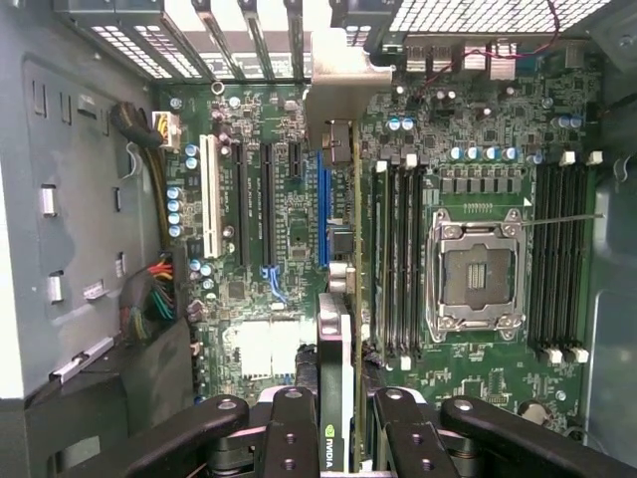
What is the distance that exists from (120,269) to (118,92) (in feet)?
0.35

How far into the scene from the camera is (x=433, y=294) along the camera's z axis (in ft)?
0.98

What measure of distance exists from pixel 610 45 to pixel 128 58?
28.2 cm

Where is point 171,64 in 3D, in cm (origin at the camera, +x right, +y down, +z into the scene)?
(-9.0, -11.0, 23.9)

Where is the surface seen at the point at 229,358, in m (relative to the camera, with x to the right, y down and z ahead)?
(-0.068, 0.089, 0.301)

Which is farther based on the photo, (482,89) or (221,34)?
(482,89)

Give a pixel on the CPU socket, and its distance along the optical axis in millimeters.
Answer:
[476, 269], 297 millimeters

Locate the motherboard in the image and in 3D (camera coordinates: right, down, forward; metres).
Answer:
[478,150], at (0.119, -0.069, 0.288)

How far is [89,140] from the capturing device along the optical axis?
200 millimetres

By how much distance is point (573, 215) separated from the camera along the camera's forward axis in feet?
0.96

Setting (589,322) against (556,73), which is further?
(589,322)

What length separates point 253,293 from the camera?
29.6 cm

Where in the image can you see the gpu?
(336,340)

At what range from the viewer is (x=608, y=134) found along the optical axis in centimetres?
28.1

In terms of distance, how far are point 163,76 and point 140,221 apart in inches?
3.87

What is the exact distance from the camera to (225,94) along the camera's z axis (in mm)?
280

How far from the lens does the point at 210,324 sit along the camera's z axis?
298mm

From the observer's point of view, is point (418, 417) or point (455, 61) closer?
point (418, 417)

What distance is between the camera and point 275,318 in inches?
11.74

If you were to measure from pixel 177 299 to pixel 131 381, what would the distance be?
8.8 cm
